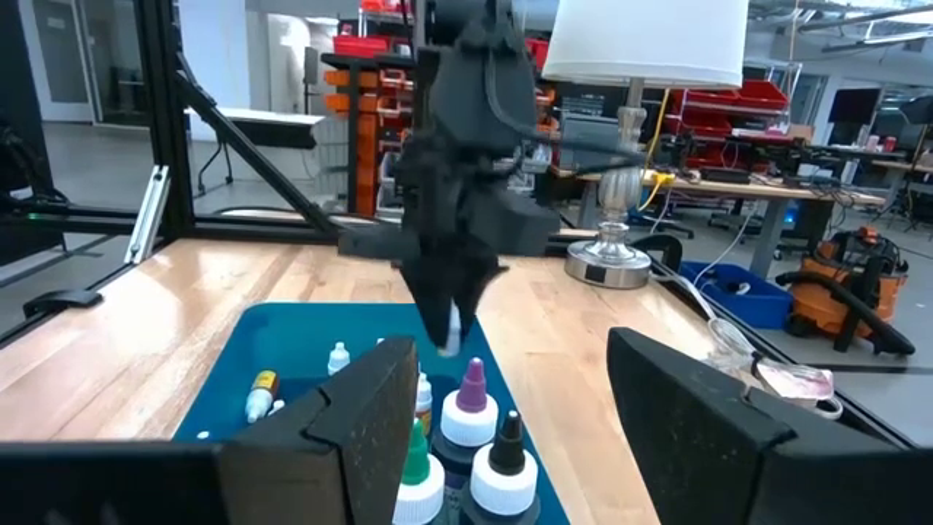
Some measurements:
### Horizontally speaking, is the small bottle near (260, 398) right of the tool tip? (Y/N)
N

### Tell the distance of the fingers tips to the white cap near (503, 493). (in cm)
10.8 cm

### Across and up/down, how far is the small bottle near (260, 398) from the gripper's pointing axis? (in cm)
16.4 cm left, 16.0 cm down

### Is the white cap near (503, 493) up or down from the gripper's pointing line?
down

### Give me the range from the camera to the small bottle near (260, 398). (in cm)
34.9 cm

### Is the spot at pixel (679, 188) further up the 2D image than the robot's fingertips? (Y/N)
Y

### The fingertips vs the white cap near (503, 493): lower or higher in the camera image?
higher

